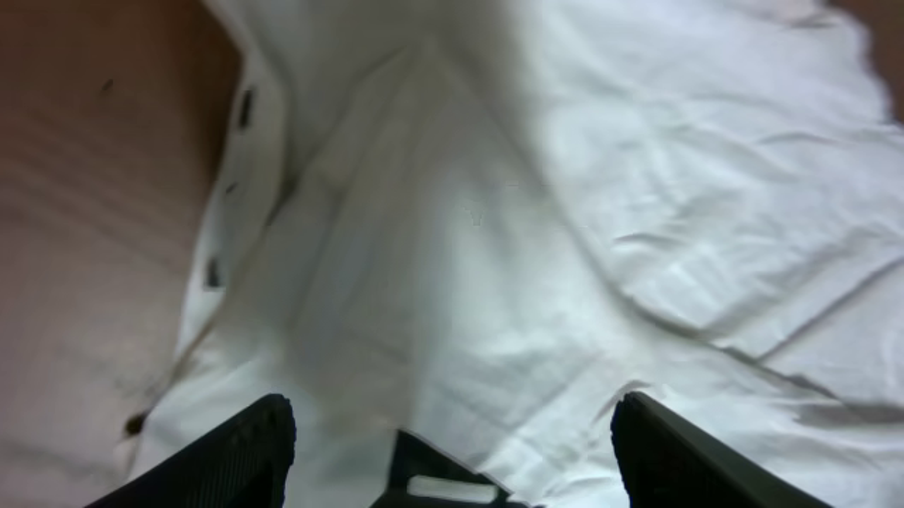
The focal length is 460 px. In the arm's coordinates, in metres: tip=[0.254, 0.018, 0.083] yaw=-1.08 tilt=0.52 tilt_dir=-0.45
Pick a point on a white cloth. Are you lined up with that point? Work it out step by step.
White cloth: at (588, 220)
Going straight down, the gripper lands at: (350, 303)
Offset right in the image ≈ 0.115 m
Offset up in the image ≈ 0.030 m
Image right, in the arm's axes = (cos(yaw), sin(yaw)) = (cos(-1.08), sin(-1.08)) = (0.471, -0.882)
Image up, in the arm's axes = (-sin(yaw), cos(yaw)) = (0.882, 0.471)
Move = offset right · image right + offset up · image up = 0.115 · (0.471, -0.882) + 0.030 · (0.882, 0.471) = (0.081, -0.087) m
New position = tip + move = (0.254, 0.018) + (0.081, -0.087) = (0.335, -0.069) m
Length of the move = √(0.081² + (-0.087)²) = 0.119 m
Lined up (within 0.02 m)? 0.119 ≥ 0.02, so no
